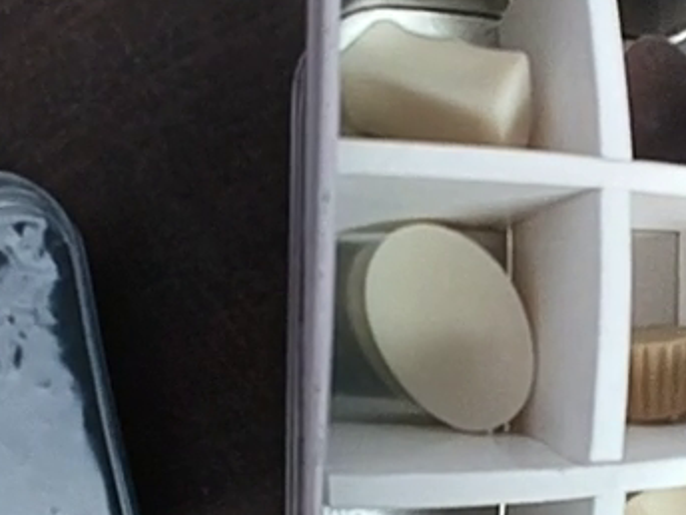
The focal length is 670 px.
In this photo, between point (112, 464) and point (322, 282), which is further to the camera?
point (112, 464)

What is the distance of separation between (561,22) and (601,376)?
6.0 cm

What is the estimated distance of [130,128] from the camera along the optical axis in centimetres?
14.6

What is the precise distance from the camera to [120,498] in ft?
0.44

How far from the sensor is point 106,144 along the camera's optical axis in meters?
0.14

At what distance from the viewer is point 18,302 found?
0.14 m

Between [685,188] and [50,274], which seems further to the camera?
[50,274]

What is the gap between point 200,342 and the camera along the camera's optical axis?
0.14m

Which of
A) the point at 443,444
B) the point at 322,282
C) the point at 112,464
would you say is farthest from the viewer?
the point at 112,464

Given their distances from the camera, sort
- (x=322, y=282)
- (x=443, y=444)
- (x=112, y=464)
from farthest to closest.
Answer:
1. (x=112, y=464)
2. (x=443, y=444)
3. (x=322, y=282)

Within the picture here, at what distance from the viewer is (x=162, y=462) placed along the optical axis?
5.55 inches

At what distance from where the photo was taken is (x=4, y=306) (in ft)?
0.45

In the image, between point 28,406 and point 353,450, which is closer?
point 353,450

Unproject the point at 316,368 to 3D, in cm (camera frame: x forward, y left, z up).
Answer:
(8.6, 0.3, -1.4)

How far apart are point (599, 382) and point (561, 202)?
3.1 cm

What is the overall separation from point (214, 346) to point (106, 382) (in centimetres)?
2.5

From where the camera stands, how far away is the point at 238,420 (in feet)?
0.47

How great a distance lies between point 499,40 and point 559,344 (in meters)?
0.07

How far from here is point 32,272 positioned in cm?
13.8

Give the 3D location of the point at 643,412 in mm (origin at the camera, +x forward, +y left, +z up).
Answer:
(128, -63, -32)

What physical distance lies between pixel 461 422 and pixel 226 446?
0.05 m

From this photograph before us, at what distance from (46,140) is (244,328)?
0.209ft

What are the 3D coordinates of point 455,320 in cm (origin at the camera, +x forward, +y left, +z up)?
(12.1, -2.1, -1.1)
